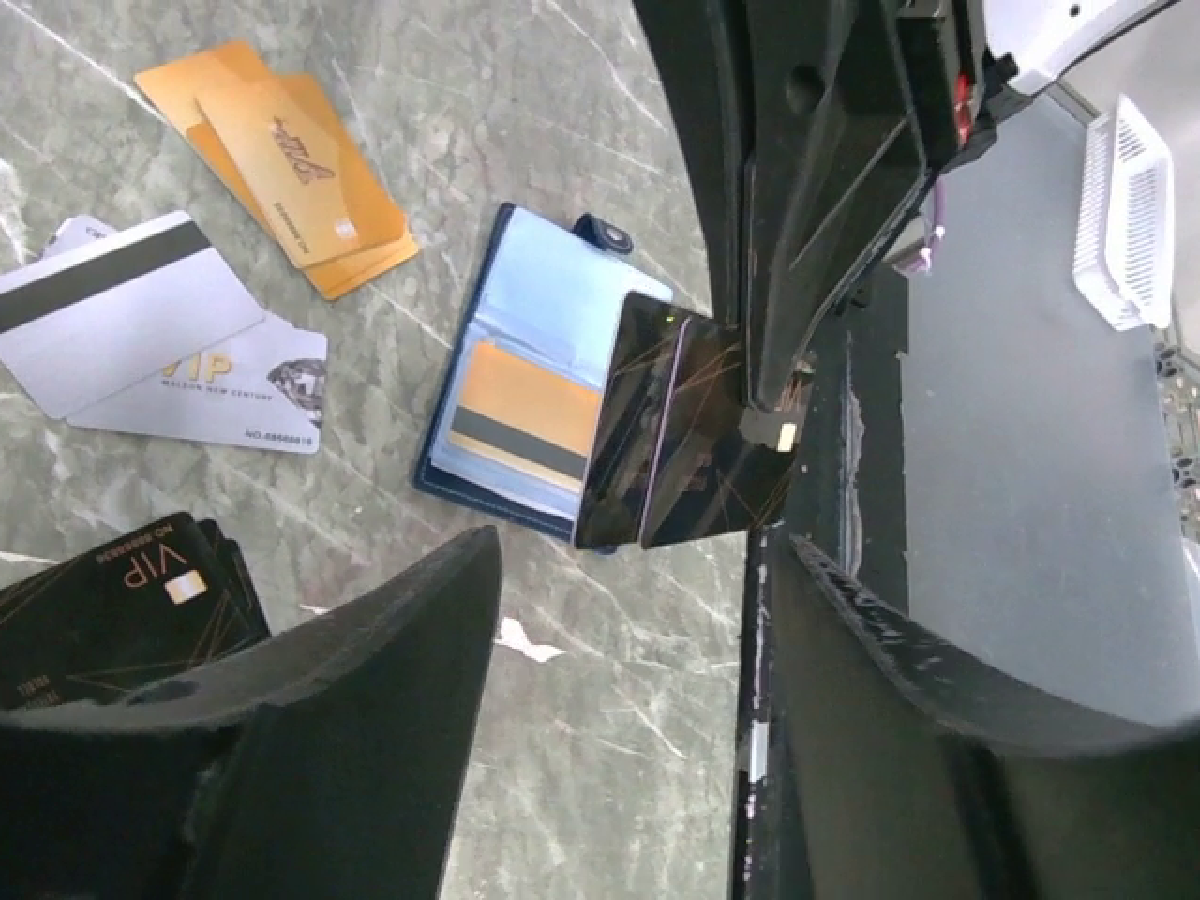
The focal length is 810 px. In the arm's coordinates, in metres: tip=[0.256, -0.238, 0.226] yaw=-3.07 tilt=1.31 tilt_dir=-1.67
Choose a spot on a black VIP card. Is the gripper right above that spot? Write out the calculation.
Black VIP card: at (124, 614)
Going straight down, the gripper lands at: (364, 663)
Offset right in the image: about -0.084 m
Offset up in the image: about 0.010 m
Image right, in the arm's axes = (cos(yaw), sin(yaw)) = (cos(-3.07), sin(-3.07)) = (-0.997, -0.072)
Image up, in the arm's axes = (-sin(yaw), cos(yaw)) = (0.072, -0.997)
Move = offset right * image right + offset up * image up = -0.084 * (-0.997, -0.072) + 0.010 * (0.072, -0.997) = (0.084, -0.004) m
New position = tip + move = (0.256, -0.238) + (0.084, -0.004) = (0.340, -0.242) m
Distance to move = sqrt(0.084^2 + (-0.004)^2) = 0.084 m
Lined up (within 0.02 m)? 0.084 >= 0.02, so no
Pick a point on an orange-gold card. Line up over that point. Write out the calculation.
Orange-gold card: at (329, 210)
Going straight down, the gripper lands at: (364, 663)
Offset right in the image: about -0.045 m
Offset up in the image: about 0.194 m
Image right, in the arm's axes = (cos(yaw), sin(yaw)) = (cos(-3.07), sin(-3.07)) = (-0.997, -0.072)
Image up, in the arm's axes = (-sin(yaw), cos(yaw)) = (0.072, -0.997)
Move = offset right * image right + offset up * image up = -0.045 * (-0.997, -0.072) + 0.194 * (0.072, -0.997) = (0.059, -0.190) m
New position = tip + move = (0.256, -0.238) + (0.059, -0.190) = (0.315, -0.428) m
Distance to move = sqrt(0.059^2 + (-0.190)^2) = 0.199 m
Lined up before the move (within 0.02 m)? 0.199 >= 0.02, so no
